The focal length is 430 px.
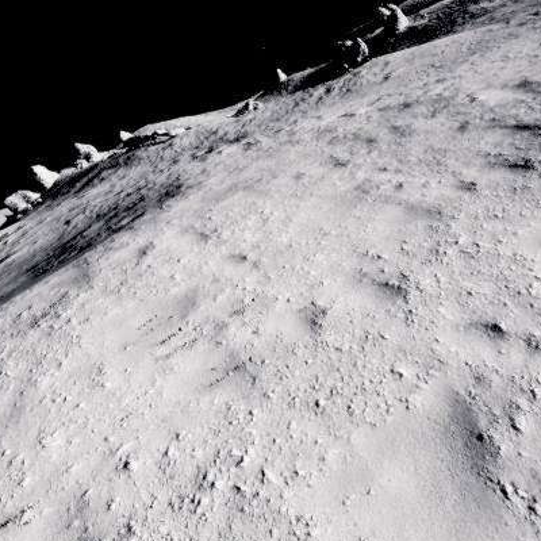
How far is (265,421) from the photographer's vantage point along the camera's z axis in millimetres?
4176

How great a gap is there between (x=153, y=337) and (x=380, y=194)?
487 centimetres

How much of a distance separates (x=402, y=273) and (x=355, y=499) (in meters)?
3.18

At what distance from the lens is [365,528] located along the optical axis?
9.88 ft

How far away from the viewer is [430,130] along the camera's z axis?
1110 centimetres

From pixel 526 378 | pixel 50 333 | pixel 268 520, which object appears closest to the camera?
pixel 268 520

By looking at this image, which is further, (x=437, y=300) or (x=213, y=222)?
(x=213, y=222)

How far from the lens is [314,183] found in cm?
970

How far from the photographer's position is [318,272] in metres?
6.30

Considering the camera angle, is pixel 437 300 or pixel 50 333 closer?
pixel 437 300

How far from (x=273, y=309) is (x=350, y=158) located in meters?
6.32

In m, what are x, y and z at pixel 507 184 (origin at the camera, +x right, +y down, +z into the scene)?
(4.00, -1.43, 7.04)

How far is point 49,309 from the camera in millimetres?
7083

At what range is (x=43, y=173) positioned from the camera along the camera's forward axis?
56.7m

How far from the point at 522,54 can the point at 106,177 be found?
26.1m

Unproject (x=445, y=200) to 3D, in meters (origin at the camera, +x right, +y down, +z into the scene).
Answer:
(2.95, -1.16, 7.11)

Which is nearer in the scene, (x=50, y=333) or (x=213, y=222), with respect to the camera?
(x=50, y=333)

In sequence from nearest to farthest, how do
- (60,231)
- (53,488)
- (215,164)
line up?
(53,488) < (215,164) < (60,231)

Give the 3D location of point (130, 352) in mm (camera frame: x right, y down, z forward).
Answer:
(-1763, 1060, 5654)

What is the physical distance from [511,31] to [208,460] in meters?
25.9

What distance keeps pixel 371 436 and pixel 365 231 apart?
3.95 m

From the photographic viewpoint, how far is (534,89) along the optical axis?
37.7ft

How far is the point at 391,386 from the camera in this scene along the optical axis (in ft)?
13.3
